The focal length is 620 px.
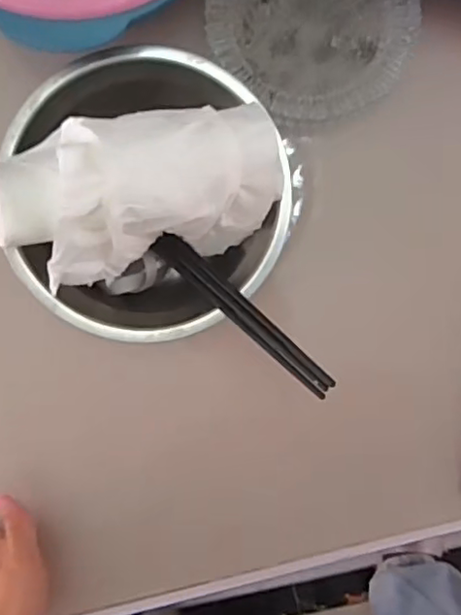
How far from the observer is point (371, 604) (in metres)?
0.927

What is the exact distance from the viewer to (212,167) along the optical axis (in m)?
0.335

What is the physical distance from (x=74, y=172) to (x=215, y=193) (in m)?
0.083

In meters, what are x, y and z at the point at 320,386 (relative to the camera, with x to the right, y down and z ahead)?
(0.052, 0.044, 0.368)

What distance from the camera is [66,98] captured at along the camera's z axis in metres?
0.386

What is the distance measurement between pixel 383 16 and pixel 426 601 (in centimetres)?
69.7

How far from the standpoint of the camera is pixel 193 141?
32.5 centimetres

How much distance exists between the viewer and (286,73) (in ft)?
1.458

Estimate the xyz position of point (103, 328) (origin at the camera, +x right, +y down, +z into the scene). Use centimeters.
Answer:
(-8.1, 1.1, 39.1)

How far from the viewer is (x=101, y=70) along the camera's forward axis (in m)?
0.381

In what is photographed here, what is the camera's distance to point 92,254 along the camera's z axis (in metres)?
0.355

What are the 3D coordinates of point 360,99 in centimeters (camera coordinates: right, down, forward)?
(9.0, -14.7, 41.9)

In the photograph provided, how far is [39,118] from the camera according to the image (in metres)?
0.382

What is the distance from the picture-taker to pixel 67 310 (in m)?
0.388
